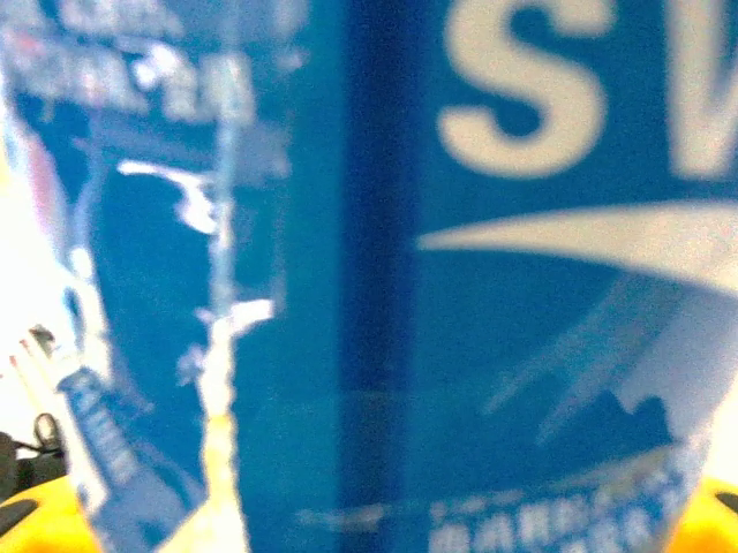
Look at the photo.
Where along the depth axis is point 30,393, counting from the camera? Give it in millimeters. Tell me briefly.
Approximately 614 millimetres.
